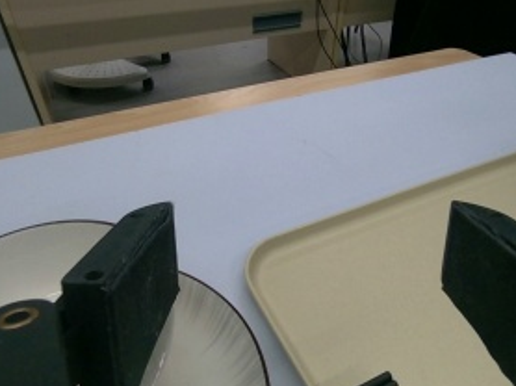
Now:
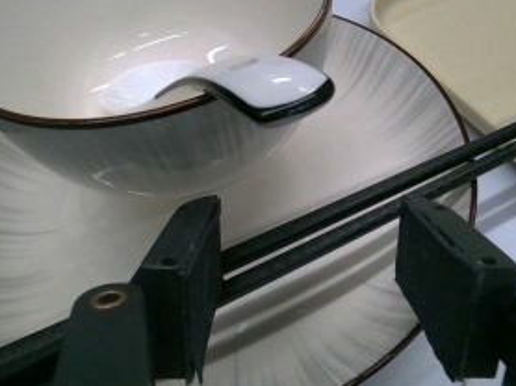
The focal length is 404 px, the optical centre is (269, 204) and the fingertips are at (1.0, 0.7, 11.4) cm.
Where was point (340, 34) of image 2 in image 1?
[207, 299]
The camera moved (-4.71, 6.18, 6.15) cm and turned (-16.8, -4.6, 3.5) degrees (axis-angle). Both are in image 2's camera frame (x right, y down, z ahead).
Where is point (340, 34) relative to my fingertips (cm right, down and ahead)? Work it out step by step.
In image 1: (207, 299)
Lens distortion: small
With the camera's turn undone = (207, 299) rotated by (16.8, 4.6, -3.5) degrees = (243, 181)
Parallax in y = 181 − 34 = 147 px
Pixels from centre = 181 − 204 = -23 px
Depth = (focal length × move down − pixels from centre × move ahead) ÷ parallax = (404 × 6.18 − (-23) × 6.15) ÷ 147 = (2496.72 − (-141.45)) ÷ 147 = 2638.17 ÷ 147 = 17.9 cm
Right of the camera = (x − centre x) × depth ÷ focal length = (340 − 269) × 17.9 ÷ 404 = 3.1 cm
Down from the camera = (y − centre y) × depth ÷ focal length = (34 − 204) × 17.9 ÷ 404 = -7.5 cm
From the fingertips = (right, down, depth) − fingertips = (3.1, -7.5, 17.9) − (1.0, 0.7, 11.4) = (2.1, -8.2, 6.5) cm
If I closed now, would that point be between the fingertips? no
